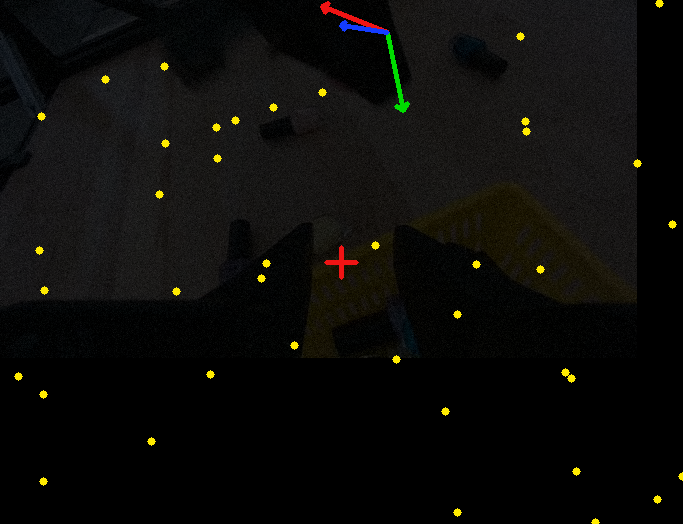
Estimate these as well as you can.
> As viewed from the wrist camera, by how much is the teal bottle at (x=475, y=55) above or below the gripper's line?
up: 60 millimeters
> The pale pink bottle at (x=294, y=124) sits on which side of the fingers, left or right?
left
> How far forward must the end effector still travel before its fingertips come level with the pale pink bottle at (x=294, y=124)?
around 195 millimeters
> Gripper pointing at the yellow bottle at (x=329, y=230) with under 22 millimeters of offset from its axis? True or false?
false
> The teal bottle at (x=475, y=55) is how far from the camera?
around 283 millimeters
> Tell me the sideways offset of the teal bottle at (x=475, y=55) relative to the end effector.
right: 127 millimeters
